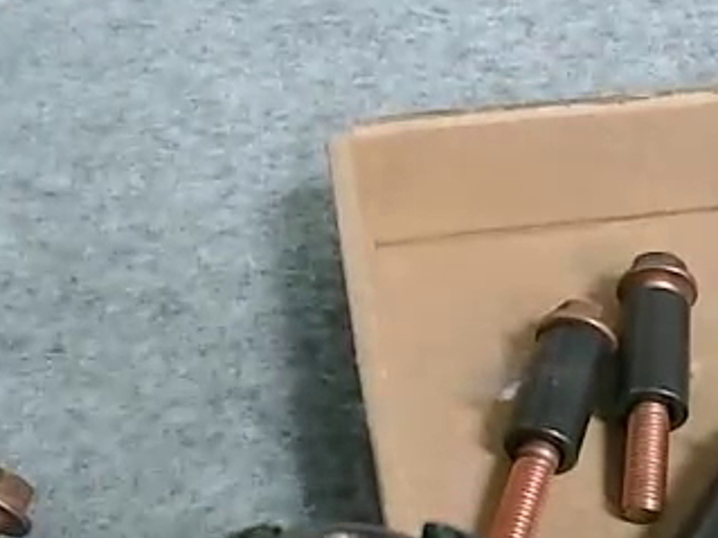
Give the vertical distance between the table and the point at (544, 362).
0.6 in
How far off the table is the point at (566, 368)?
0.7 in
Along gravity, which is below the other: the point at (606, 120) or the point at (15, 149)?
the point at (15, 149)
